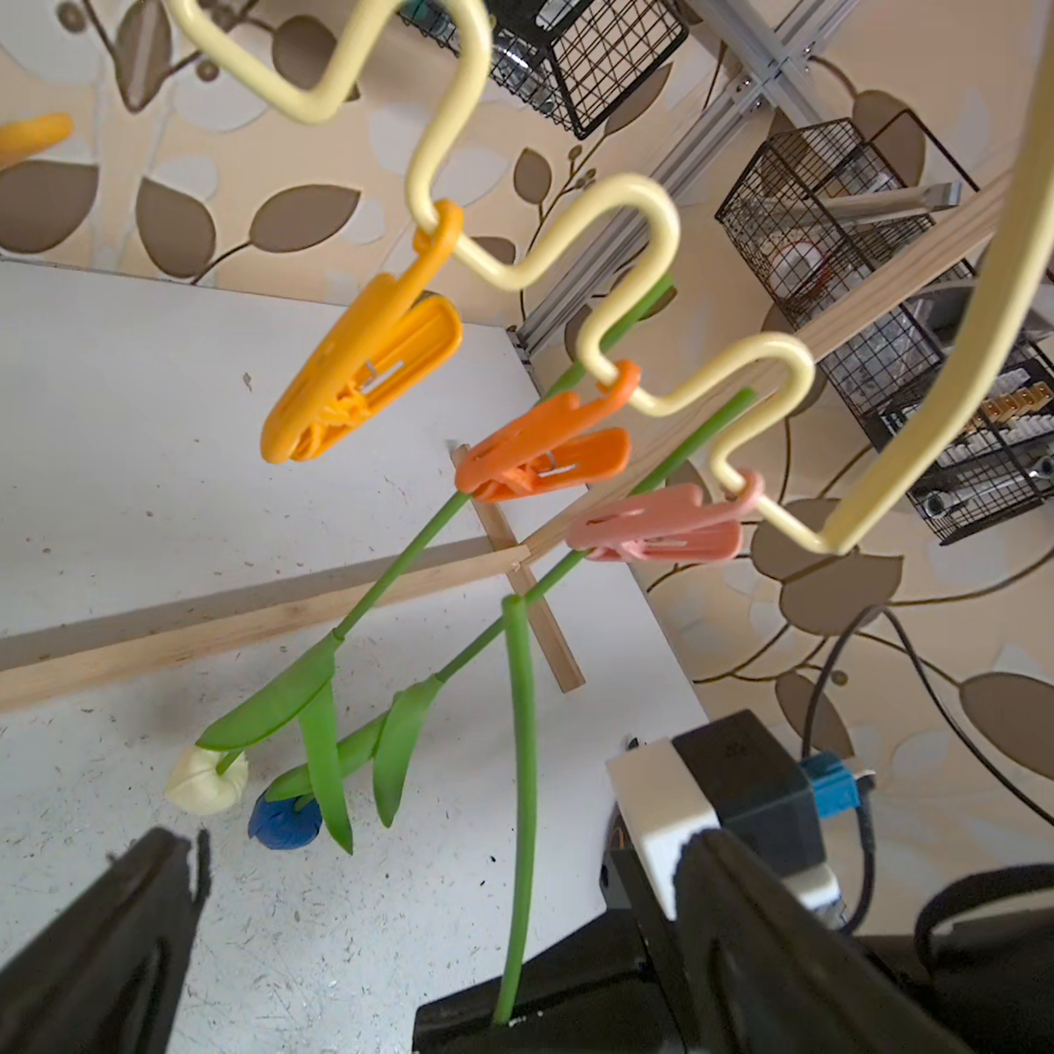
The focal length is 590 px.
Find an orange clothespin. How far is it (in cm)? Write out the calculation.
Position in the image: (392, 338)
Endpoints: (341, 315), (418, 382)
Size in the image = √((418 − 341)² + (382 − 315)²) = 102 px
True size ≈ 2.4 cm
Distance = focal length × true size ÷ size in the image = 590 × 2.4 ÷ 102 = 13.9 cm
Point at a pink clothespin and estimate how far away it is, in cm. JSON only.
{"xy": [661, 524], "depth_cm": 16.9}
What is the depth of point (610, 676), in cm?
65.0
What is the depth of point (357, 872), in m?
0.407
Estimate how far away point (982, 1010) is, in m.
0.166
